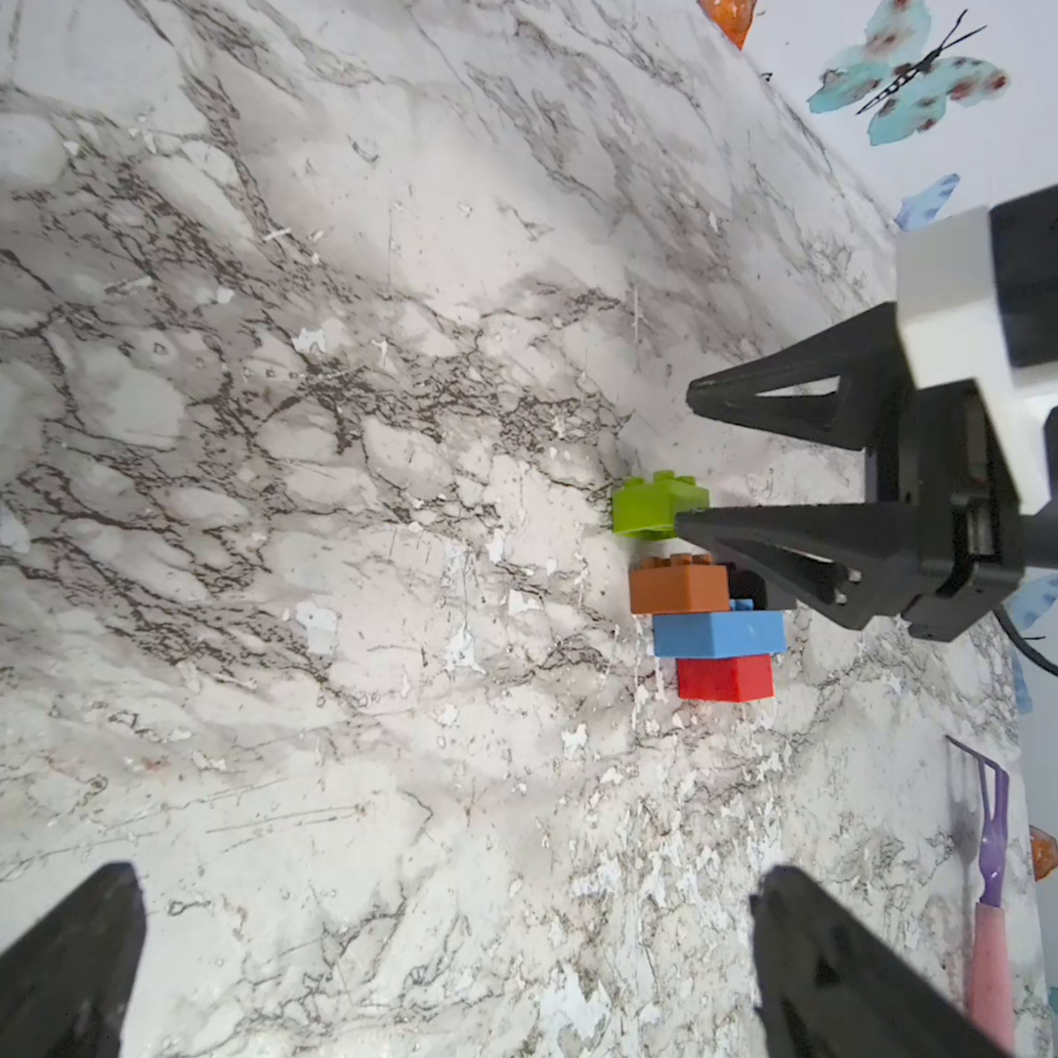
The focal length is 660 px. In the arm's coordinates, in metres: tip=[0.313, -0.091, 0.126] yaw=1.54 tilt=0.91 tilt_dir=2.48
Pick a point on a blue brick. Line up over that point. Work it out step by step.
Blue brick: pixel (716, 634)
Spot straight below the gripper: (194, 787)
Error right in the image ~ 0.211 m
Error up in the image ~ 0.046 m
Image right, in the arm's axes = (cos(yaw), sin(yaw)) = (cos(1.54), sin(1.54)) = (0.031, 1.000)
Image up, in the arm's axes = (-sin(yaw), cos(yaw)) = (-1.000, 0.031)
Move = error right * image right + error up * image up = 0.211 * (0.031, 1.000) + 0.046 * (-1.000, 0.031) = (-0.039, 0.212) m
Target = tip + move = (0.313, -0.091) + (-0.039, 0.212) = (0.274, 0.121) m
Length of the move = sqrt((-0.039)**2 + 0.212**2) = 0.216 m
Lined up before the move (within 0.02 m)? 0.216 >= 0.02, so no
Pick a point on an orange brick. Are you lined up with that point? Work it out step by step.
Orange brick: pixel (673, 586)
Spot straight below the gripper: (194, 787)
Error right in the image ~ 0.192 m
Error up in the image ~ 0.065 m
Image right, in the arm's axes = (cos(yaw), sin(yaw)) = (cos(1.54), sin(1.54)) = (0.031, 1.000)
Image up, in the arm's axes = (-sin(yaw), cos(yaw)) = (-1.000, 0.031)
Move = error right * image right + error up * image up = 0.192 * (0.031, 1.000) + 0.065 * (-1.000, 0.031) = (-0.059, 0.194) m
Target = tip + move = (0.313, -0.091) + (-0.059, 0.194) = (0.254, 0.103) m
Length of the move = sqrt((-0.059)**2 + 0.194**2) = 0.203 m
Lined up (within 0.02 m)? 0.203 >= 0.02, so no
